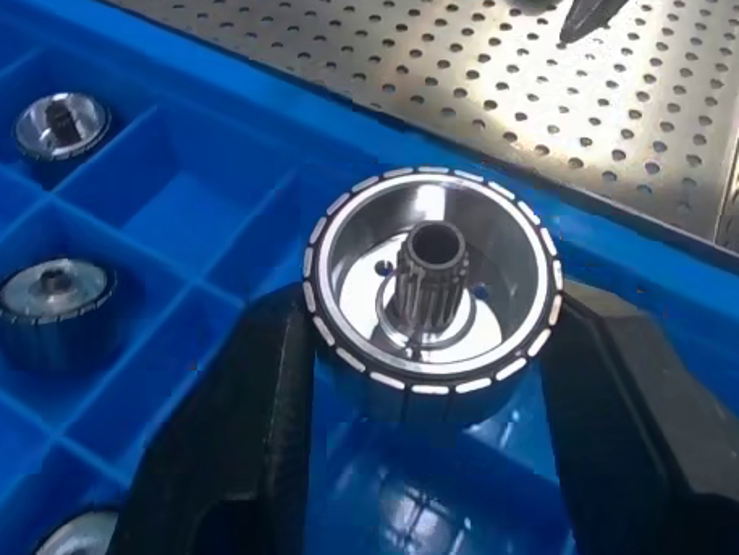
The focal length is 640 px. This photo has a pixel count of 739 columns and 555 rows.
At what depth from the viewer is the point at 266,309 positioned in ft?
0.297

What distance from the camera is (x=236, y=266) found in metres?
0.189

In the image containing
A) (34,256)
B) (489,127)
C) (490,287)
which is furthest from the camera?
(489,127)

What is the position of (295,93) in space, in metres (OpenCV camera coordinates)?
(-0.023, -0.057, 0.192)

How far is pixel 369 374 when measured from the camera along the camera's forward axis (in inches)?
3.45

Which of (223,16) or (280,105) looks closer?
(280,105)

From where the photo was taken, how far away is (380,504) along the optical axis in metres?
0.169

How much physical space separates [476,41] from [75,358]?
231mm

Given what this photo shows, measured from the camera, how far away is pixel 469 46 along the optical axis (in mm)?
303

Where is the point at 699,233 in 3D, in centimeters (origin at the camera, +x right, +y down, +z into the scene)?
(12.6, -1.7, 24.4)

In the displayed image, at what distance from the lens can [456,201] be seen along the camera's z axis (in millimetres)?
103

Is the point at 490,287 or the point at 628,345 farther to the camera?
the point at 490,287

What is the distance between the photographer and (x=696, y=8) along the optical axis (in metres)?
0.328

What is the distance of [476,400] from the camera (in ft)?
0.294

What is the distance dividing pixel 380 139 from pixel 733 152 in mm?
172

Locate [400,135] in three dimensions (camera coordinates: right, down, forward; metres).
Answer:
(0.009, -0.041, 0.184)

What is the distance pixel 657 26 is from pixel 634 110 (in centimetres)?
7.0

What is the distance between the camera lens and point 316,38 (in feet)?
0.989

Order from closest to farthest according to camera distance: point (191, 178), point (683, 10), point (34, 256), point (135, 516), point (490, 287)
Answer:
point (135, 516) < point (490, 287) < point (34, 256) < point (191, 178) < point (683, 10)

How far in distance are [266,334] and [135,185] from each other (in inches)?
6.05

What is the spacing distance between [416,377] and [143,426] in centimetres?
11.8

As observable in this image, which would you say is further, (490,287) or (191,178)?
(191,178)

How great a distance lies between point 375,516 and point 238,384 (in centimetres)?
10.6
